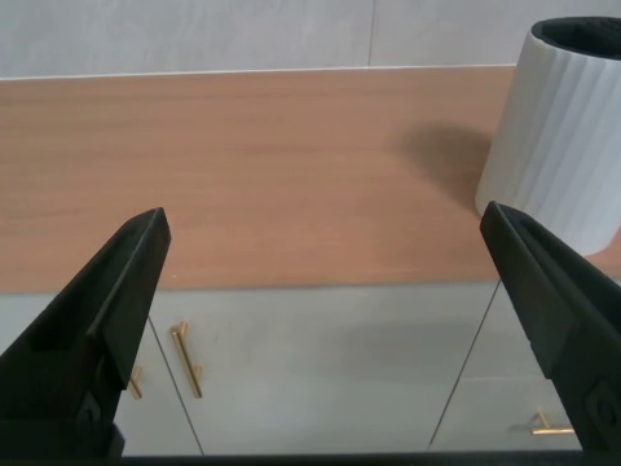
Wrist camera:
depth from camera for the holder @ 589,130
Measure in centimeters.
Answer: around 37.5cm
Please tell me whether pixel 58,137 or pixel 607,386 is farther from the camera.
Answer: pixel 58,137
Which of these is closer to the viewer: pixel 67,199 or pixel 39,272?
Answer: pixel 39,272
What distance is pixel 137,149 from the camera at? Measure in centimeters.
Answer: around 62.4cm
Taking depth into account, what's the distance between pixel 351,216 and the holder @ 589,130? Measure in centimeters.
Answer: around 24.6cm
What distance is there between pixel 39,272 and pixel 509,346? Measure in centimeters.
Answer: around 58.4cm
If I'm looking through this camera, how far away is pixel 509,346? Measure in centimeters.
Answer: around 57.2cm
